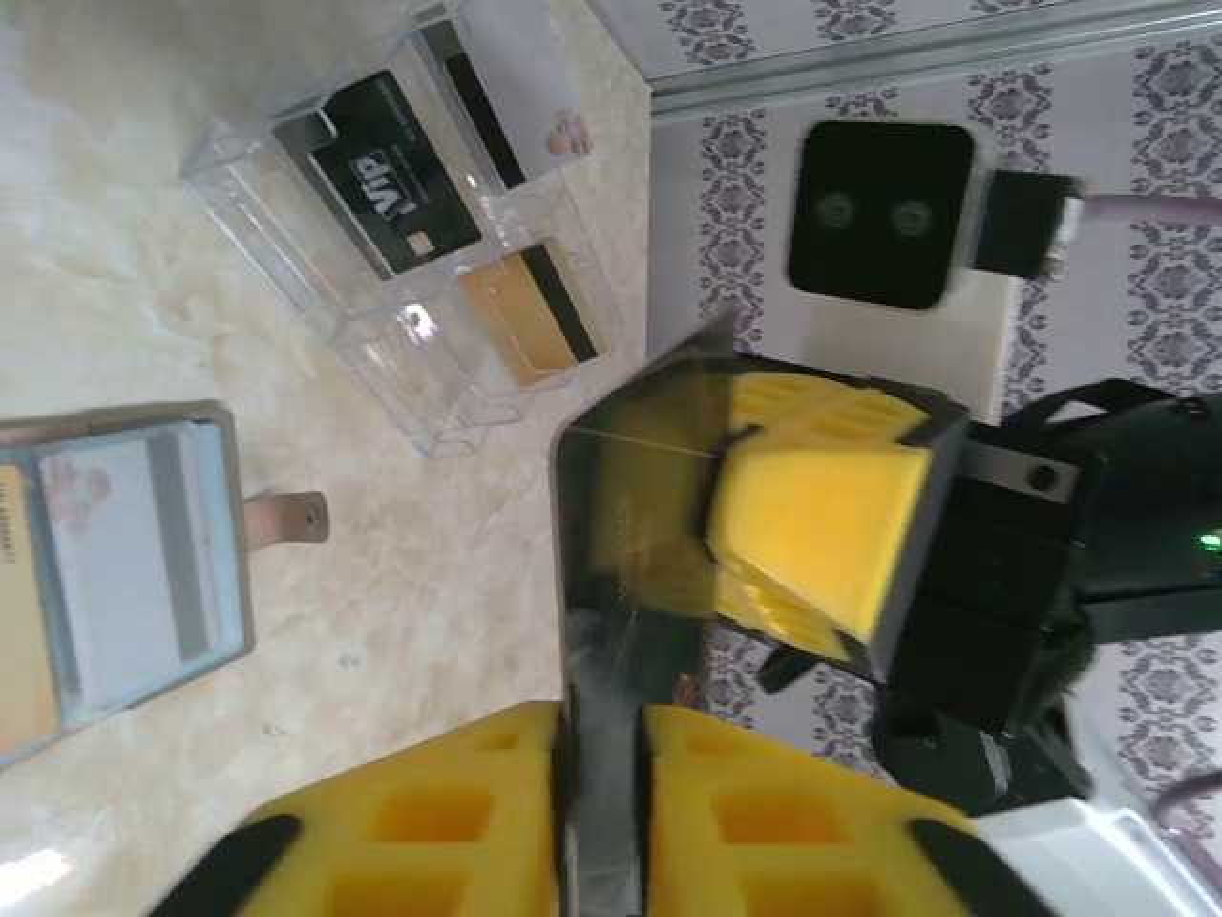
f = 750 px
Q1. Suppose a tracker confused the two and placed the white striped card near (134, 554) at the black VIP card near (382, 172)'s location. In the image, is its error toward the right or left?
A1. right

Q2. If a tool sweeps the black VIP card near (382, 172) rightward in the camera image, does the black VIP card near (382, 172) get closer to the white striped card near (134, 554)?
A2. no

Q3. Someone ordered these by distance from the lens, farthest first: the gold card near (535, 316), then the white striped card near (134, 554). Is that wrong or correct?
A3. correct

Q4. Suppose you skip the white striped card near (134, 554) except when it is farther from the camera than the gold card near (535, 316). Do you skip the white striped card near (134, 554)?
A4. yes

